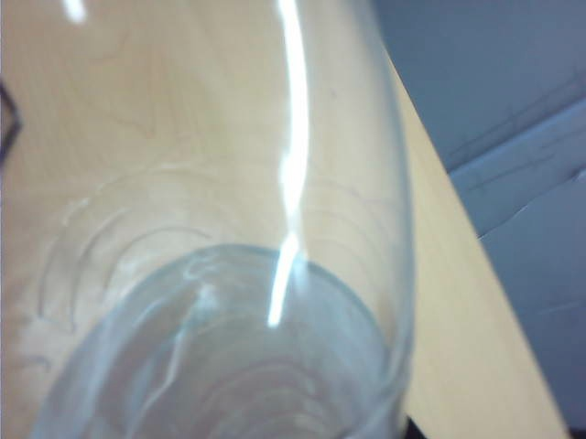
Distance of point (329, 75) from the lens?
Around 0.43 m.
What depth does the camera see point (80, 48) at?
0.26 m or so.
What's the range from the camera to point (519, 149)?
It's roughly 1.51 m from the lens.
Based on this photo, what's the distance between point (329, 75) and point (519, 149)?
It's about 1.33 m.
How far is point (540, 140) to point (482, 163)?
My estimate is 0.21 m.
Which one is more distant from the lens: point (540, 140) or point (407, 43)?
That would be point (407, 43).
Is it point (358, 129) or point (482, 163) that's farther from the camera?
Point (482, 163) is more distant.
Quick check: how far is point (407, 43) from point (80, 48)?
I'd say 1.71 m.
